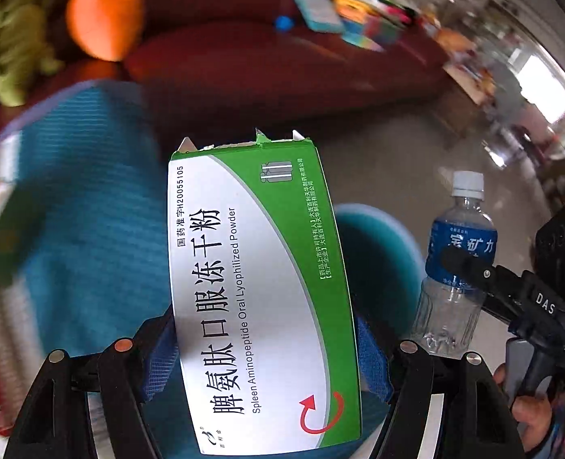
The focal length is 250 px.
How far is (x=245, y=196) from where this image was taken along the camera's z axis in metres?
0.11

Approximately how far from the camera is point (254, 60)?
52.6 centimetres

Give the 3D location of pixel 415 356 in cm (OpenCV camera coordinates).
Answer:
(4.7, 4.4, 7.0)

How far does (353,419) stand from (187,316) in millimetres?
86

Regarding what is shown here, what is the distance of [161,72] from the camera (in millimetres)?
449

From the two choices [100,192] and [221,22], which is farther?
[221,22]

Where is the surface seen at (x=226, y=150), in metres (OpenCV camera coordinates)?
(-0.027, -0.038, 0.114)

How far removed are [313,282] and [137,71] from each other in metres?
0.66

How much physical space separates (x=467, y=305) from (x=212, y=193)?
214mm

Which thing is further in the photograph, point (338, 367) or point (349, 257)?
point (349, 257)

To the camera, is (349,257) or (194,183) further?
(349,257)

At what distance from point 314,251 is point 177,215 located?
0.06 m

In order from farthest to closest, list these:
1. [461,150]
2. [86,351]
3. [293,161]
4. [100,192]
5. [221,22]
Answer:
[461,150] > [221,22] > [100,192] > [86,351] > [293,161]

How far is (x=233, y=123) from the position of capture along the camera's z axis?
0.49 metres

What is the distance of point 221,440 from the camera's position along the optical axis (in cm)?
7.6

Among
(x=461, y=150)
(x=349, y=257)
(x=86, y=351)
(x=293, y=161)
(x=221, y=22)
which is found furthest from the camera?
(x=461, y=150)

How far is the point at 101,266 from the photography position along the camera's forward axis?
18.1 cm

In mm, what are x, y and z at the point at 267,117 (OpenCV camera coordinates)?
(-32, -261, 539)

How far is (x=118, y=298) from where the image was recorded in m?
0.17

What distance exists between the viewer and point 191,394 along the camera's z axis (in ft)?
0.27

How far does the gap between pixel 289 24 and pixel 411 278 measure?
3.588 ft

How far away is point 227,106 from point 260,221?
0.46 metres

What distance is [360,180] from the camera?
998mm
